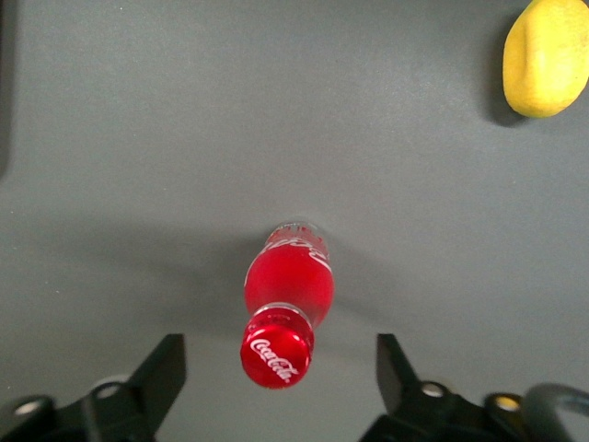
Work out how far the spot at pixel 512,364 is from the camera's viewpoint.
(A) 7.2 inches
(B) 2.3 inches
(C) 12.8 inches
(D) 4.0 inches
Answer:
(C)
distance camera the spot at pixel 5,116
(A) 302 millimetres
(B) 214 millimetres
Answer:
(A)
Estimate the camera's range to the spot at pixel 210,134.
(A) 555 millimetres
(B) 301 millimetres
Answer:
(B)
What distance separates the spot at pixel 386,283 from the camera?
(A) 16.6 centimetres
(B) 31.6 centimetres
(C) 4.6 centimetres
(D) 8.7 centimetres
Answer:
(B)
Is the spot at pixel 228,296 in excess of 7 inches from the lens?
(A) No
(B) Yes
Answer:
(B)
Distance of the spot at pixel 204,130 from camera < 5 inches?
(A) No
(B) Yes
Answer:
(A)
